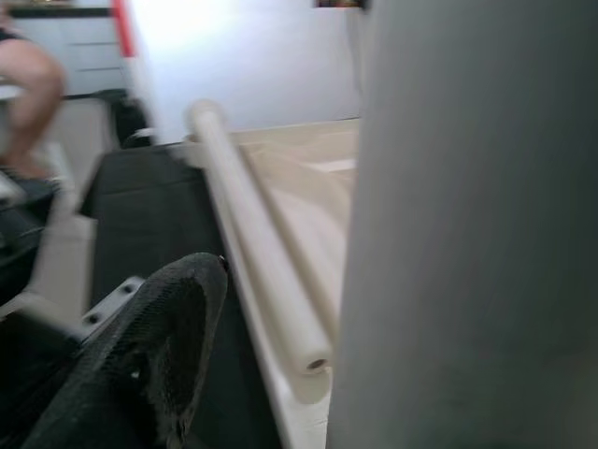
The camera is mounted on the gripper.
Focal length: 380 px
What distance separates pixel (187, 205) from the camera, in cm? 42.2 cm.
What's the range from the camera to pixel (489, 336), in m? 0.053 m.
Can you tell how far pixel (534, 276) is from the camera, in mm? 49 mm.
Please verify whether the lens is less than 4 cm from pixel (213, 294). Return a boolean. False
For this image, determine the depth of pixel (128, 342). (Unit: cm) 6.2 cm.
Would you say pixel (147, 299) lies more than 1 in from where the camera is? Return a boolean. True
